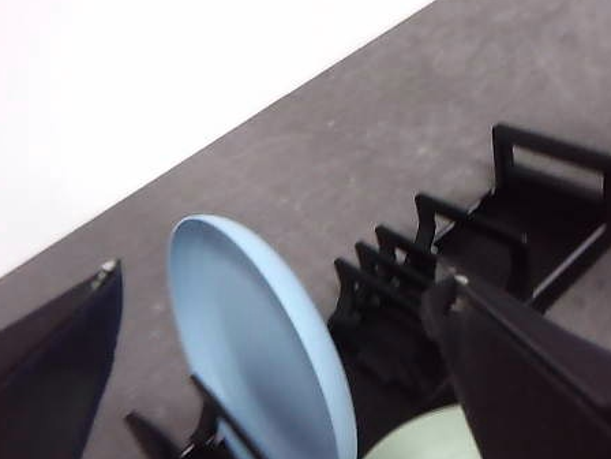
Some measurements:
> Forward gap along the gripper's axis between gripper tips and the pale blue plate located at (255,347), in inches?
about 9.4 in
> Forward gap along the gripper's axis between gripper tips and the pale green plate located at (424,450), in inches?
about 7.9 in
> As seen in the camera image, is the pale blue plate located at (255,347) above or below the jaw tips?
below
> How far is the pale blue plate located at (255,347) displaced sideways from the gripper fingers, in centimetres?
left: 1.6 cm
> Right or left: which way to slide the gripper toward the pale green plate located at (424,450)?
right
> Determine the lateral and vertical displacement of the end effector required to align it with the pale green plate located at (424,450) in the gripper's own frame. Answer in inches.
right: 3.8 in and down: 9.9 in
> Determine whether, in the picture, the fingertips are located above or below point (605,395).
above
